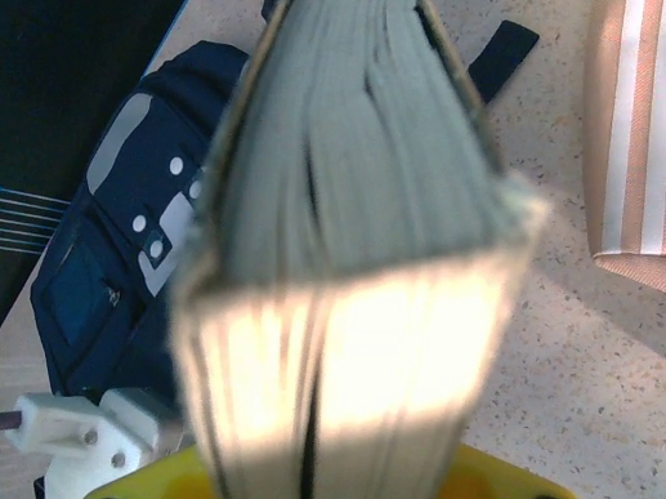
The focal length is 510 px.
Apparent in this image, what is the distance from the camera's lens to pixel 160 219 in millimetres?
403

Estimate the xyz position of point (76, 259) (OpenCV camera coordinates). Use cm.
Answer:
(-24.4, 1.0, 47.0)

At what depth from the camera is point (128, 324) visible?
39.7 cm

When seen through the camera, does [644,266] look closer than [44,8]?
Yes

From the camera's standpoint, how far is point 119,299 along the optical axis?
413mm

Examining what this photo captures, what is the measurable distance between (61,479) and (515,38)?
1.054 ft

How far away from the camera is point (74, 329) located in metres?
0.451

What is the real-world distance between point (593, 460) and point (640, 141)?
144mm

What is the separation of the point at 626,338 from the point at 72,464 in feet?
0.835

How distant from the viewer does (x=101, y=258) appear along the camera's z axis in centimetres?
44.6

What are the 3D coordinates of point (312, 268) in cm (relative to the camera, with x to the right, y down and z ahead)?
(-0.2, 0.2, 5.1)

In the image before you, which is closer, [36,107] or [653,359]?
[653,359]

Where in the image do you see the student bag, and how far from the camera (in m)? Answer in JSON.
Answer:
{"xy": [117, 232], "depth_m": 0.431}

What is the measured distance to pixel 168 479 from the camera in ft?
0.220

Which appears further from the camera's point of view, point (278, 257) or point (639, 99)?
point (639, 99)

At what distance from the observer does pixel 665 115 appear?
0.682 ft

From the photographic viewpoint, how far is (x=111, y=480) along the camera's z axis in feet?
0.667

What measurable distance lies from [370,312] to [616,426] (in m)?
0.230
